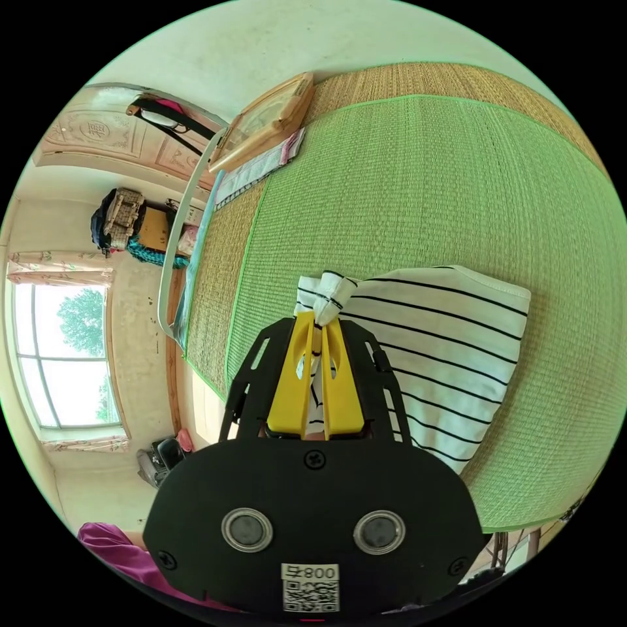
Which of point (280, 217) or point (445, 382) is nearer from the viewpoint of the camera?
point (445, 382)

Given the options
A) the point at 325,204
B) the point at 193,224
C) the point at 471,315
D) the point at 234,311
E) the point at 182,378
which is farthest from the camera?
the point at 182,378

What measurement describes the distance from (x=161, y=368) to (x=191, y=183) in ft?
10.216

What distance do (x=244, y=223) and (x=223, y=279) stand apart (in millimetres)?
164

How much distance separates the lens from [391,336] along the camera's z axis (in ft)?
0.708

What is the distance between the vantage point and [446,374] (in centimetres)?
17.7

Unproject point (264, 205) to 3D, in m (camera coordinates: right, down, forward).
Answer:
(-0.119, -0.275, 0.381)

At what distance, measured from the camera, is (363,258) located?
0.834 feet

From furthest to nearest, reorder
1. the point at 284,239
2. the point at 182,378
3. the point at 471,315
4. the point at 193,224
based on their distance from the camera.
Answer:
the point at 182,378
the point at 193,224
the point at 284,239
the point at 471,315

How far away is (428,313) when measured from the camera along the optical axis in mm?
193

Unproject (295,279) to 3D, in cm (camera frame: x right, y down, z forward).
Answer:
(-3.4, -7.3, 32.4)

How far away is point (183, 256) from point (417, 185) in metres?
2.432

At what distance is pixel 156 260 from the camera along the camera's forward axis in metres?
1.629

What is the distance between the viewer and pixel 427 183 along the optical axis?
19.1 cm

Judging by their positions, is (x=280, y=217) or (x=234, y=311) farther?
(x=234, y=311)

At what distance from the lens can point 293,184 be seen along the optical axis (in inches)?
13.12

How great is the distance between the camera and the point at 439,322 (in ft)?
0.608

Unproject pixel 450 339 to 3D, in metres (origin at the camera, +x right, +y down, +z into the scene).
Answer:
(0.160, 0.024, 0.178)

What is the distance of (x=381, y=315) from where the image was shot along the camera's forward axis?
22.3 centimetres

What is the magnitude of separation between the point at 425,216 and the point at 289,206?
10.44 inches

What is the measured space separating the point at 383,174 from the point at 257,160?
0.383 meters

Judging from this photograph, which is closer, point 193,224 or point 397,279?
point 397,279

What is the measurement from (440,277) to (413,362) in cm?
10.7
